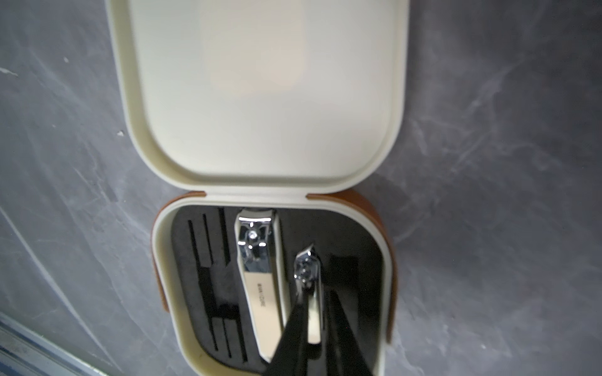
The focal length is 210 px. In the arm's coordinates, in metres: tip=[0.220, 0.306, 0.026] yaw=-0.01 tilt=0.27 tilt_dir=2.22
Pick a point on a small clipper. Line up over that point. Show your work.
Small clipper: pixel (308, 270)
Going straight down, the gripper lands at: (306, 305)
Error right in the image ≈ 0.001 m
Error up in the image ≈ 0.015 m
Image right, in the arm's axes = (cos(yaw), sin(yaw)) = (cos(-0.01), sin(-0.01)) = (1.000, -0.010)
Image up, in the arm's axes = (-sin(yaw), cos(yaw)) = (0.010, 1.000)
Move = error right × image right + error up × image up = 0.001 × (1.000, -0.010) + 0.015 × (0.010, 1.000) = (0.001, 0.015) m
New position = tip + move = (0.220, 0.306) + (0.001, 0.015) = (0.221, 0.321) m
Length of the move = √(0.001² + 0.015²) = 0.015 m
Lined up to begin with (within 0.02 m)? 0.015 < 0.02, so yes
